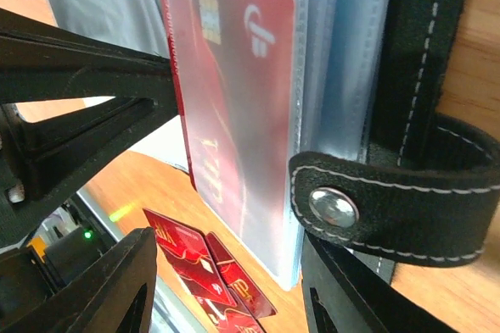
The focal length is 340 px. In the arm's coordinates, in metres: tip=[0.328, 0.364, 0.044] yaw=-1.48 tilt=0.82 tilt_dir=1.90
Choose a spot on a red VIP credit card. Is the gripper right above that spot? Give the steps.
Red VIP credit card: pixel (231, 319)
Going straight down, the gripper lands at: (257, 221)
Error right in the picture ≈ -0.033 m
Error up in the picture ≈ -0.155 m
Picture right, in the arm's axes = (cos(yaw), sin(yaw)) = (cos(-1.48), sin(-1.48)) = (0.091, -0.996)
Picture up, in the arm's axes = (-sin(yaw), cos(yaw)) = (0.996, 0.091)
Move = error right · picture right + error up · picture up = -0.033 · (0.091, -0.996) + (-0.155) · (0.996, 0.091) = (-0.157, 0.019) m
Target = tip + move = (0.328, 0.364) + (-0.157, 0.019) = (0.171, 0.383) m
Distance to move = √((-0.157)² + 0.019²) = 0.158 m
Lined up (within 0.02 m)? 0.158 ≥ 0.02, so no
